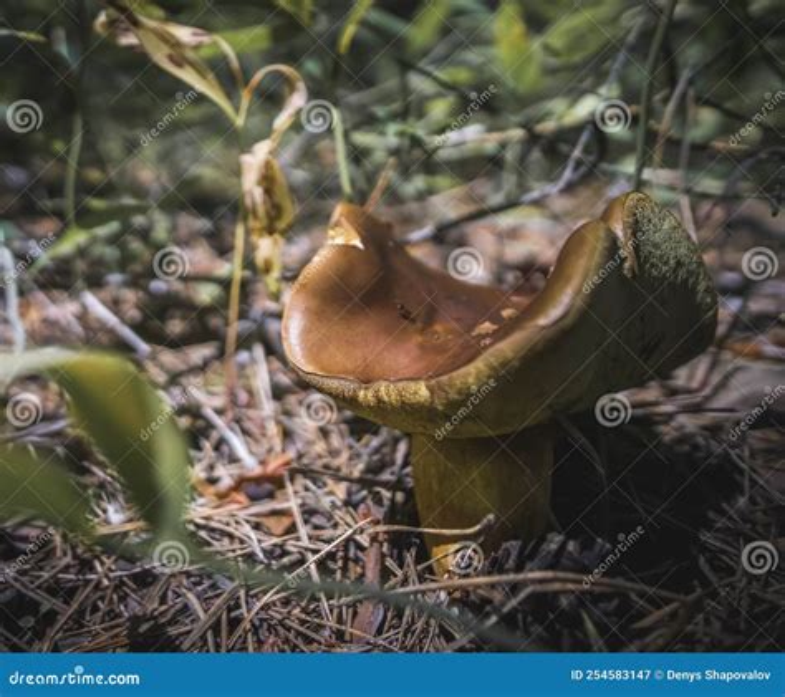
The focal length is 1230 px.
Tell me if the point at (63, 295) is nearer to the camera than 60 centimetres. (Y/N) Y
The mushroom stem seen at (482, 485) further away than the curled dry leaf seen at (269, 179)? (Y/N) N
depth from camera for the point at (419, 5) roughly 42.0 centimetres
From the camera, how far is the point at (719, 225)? roughly 37.4 centimetres
